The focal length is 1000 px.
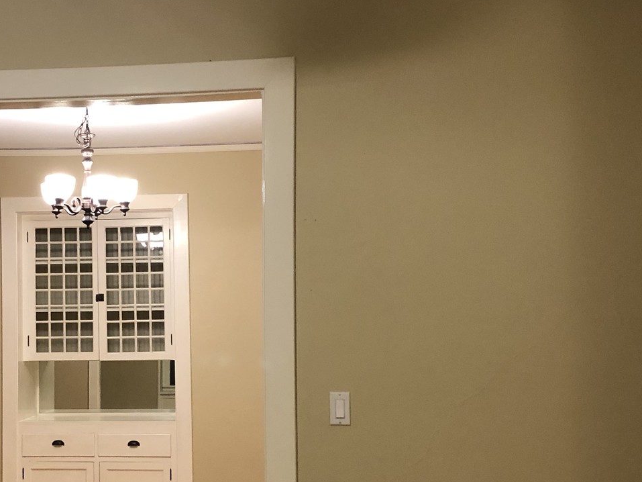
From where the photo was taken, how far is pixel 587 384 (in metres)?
3.33

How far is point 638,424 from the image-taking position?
3318 millimetres

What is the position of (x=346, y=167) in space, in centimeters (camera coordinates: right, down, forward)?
(8, -24, 339)

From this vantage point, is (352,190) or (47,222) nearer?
(352,190)

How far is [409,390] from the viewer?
3327 millimetres

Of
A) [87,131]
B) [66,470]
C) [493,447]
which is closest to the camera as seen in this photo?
[493,447]

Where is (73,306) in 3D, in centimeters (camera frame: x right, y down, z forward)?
(-165, 43, 653)

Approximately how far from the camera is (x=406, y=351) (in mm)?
3337

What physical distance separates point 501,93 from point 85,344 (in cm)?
395

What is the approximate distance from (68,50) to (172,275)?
3219 millimetres

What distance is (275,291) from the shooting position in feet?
10.9

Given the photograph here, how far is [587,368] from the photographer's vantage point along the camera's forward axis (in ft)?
10.9

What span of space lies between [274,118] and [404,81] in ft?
1.46

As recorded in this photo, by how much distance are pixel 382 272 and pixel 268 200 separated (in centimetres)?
45

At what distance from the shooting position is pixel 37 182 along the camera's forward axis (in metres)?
6.47

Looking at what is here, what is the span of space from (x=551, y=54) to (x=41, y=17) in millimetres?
1712

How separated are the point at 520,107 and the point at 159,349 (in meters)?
3.73

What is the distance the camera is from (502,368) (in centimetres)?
333

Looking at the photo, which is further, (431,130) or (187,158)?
(187,158)

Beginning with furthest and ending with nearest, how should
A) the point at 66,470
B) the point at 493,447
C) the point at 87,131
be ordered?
the point at 66,470, the point at 87,131, the point at 493,447

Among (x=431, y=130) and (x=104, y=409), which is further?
(x=104, y=409)

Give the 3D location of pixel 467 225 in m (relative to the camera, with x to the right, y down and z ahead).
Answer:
(0.47, -0.05, 3.37)

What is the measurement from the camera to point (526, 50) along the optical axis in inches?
135
